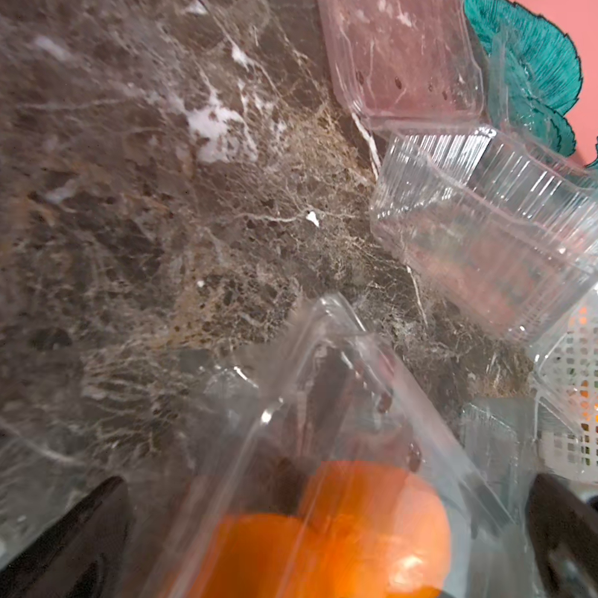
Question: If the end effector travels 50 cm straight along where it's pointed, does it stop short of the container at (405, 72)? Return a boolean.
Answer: false

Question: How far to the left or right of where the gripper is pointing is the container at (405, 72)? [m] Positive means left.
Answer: -0.056

